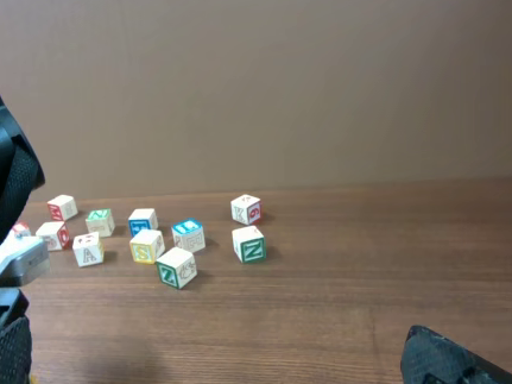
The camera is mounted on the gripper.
Question: Camera's view: is leftward or rightward the way to push the green-faced cube at <100, 222> so it ends up touching the top cube at <246, 205>?
Answer: Rightward

Question: If you stood in front of the camera facing into its lens, which hand would be on the side of the pale wooden cube at <147, 246>: left or right?
Answer: Right

Question: If x-coordinates increased from the right edge toward the left edge, would the pale wooden cube at <147, 246> have a higher x-coordinate than the top cube at <246, 205>?
Answer: Yes

